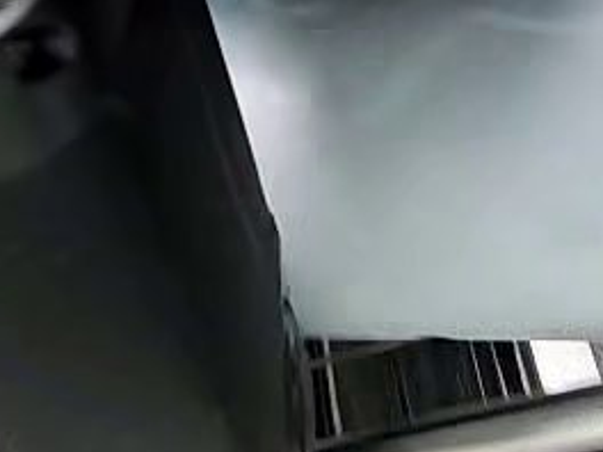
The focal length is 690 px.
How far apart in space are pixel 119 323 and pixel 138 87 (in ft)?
0.06

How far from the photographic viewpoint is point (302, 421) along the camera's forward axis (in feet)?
0.29

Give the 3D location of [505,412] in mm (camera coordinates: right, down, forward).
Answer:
(35, 31, 123)

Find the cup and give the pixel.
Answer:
[473, 126]

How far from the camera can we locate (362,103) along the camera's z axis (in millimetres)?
92

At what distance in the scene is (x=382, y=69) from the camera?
0.09 metres

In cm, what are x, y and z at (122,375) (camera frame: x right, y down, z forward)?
(-1.5, 1.2, 6.0)

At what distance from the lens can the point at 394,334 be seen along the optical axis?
9.5 cm

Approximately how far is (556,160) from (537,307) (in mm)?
19

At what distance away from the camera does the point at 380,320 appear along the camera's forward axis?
0.10 meters

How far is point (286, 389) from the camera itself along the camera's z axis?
80 mm

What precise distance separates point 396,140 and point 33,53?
0.06 metres

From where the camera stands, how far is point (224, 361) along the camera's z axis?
0.07m

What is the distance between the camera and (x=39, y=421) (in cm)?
6.2

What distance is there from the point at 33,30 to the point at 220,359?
3.5 centimetres
